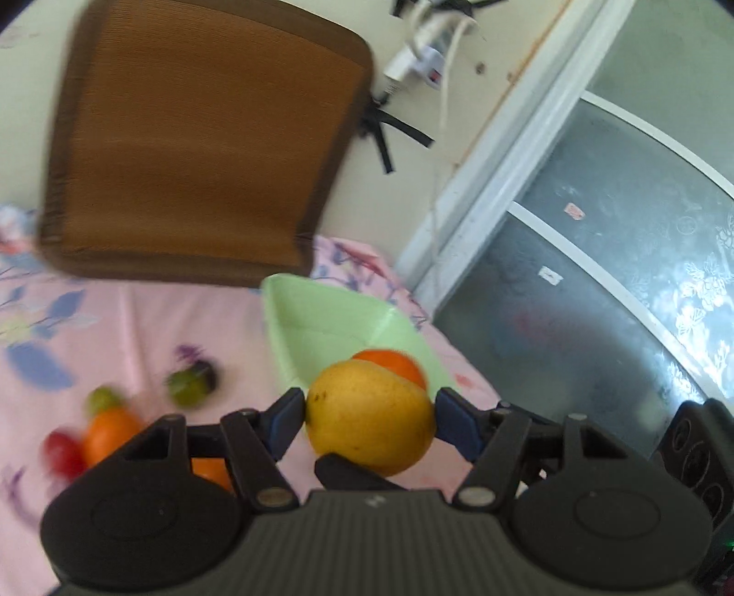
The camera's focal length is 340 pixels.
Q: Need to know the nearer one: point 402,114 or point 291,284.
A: point 291,284
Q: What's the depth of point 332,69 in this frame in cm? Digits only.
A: 33.6
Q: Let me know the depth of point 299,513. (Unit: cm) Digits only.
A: 5.5
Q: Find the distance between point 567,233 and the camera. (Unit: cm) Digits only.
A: 49.8
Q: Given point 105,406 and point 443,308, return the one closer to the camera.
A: point 105,406
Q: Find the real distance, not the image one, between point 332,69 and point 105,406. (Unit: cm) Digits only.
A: 41.4
